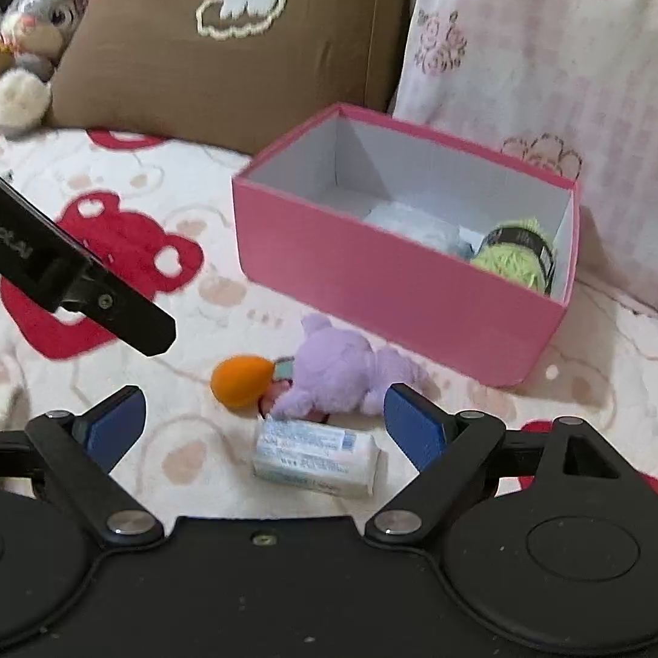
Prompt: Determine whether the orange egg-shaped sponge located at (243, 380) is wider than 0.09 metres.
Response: No.

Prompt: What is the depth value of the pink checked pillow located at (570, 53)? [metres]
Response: ~0.312 metres.

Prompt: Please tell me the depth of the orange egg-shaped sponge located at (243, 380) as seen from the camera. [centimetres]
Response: ~31.1 centimetres.

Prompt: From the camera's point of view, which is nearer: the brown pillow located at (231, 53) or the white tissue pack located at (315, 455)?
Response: The white tissue pack.

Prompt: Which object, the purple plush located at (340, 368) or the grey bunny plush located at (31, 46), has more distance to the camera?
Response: The grey bunny plush.

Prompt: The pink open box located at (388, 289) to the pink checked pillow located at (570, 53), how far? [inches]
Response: ~11.9 inches.

